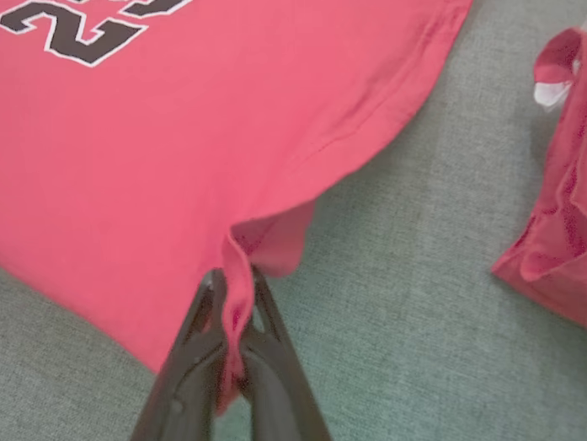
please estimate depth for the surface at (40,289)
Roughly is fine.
14 cm
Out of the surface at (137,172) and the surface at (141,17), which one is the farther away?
the surface at (141,17)
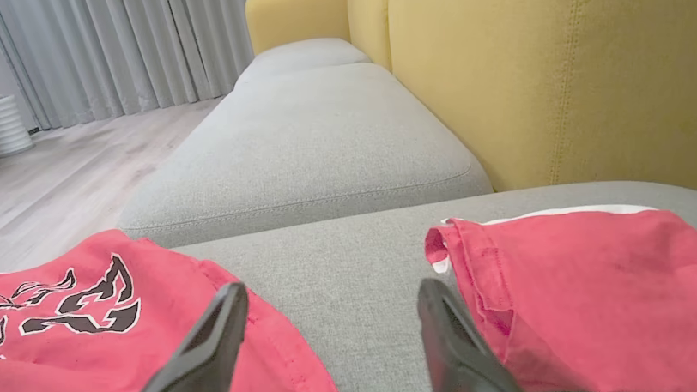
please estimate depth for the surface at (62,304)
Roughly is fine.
31 cm
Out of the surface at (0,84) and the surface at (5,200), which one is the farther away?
the surface at (0,84)
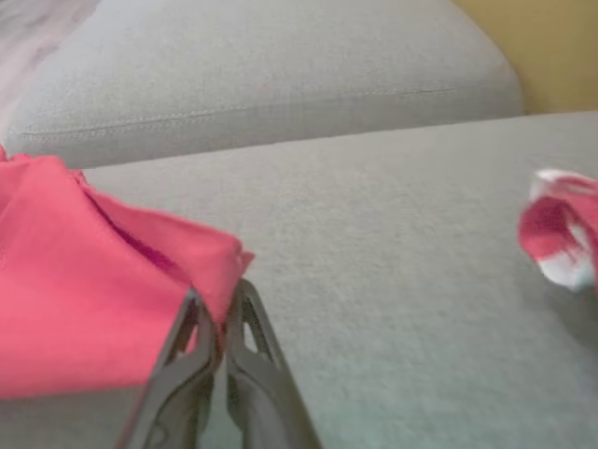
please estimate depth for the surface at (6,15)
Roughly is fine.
219 cm
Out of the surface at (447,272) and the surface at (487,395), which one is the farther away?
the surface at (447,272)
